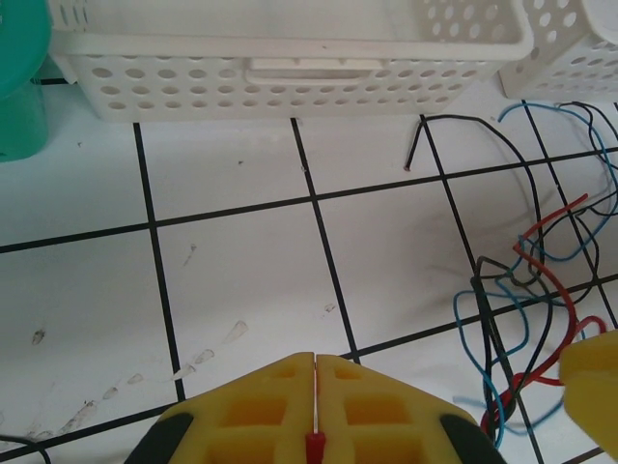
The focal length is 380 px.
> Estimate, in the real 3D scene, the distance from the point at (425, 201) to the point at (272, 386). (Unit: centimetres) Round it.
roughly 22 cm
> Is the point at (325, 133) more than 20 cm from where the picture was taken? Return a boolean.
true
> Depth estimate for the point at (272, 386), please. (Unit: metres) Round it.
roughly 0.07 m
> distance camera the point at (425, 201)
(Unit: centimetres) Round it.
roughly 27 cm
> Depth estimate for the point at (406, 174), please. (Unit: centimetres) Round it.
roughly 27 cm
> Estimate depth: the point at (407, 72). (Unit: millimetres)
roughly 220 mm
